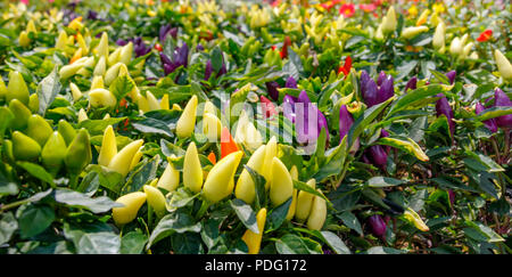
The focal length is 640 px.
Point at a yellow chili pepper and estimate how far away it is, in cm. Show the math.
Location: (247, 179)
Opposite edges: (241, 198), (262, 145)
Size in the image = sqrt((262 - 241)^2 + (198 - 145)^2) = 57 px
Real size: about 4.2 cm
Depth = focal length * real size / size in the image = 640 * 4.2 / 57 = 47.2 cm
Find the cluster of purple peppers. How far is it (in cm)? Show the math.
Location: (302, 113)
Opposite edges: (275, 82), (327, 140)
Size in the image = sqrt((327 - 275)^2 + (140 - 82)^2) = 78 px
Real size: about 6.3 cm
Depth = focal length * real size / size in the image = 640 * 6.3 / 78 = 51.7 cm
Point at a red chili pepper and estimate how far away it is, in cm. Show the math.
Location: (226, 143)
Opposite edges: (225, 127), (228, 154)
Size in the image = sqrt((228 - 225)^2 + (154 - 127)^2) = 27 px
Real size: about 2.1 cm
Depth = focal length * real size / size in the image = 640 * 2.1 / 27 = 49.8 cm
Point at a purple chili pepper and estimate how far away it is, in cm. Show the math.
Location: (346, 127)
Opposite edges: (341, 105), (354, 152)
Size in the image = sqrt((354 - 341)^2 + (152 - 105)^2) = 49 px
Real size: about 3.9 cm
Depth = focal length * real size / size in the image = 640 * 3.9 / 49 = 50.9 cm
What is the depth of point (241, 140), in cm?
51.0
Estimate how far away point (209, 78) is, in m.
0.68
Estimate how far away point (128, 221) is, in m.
0.48
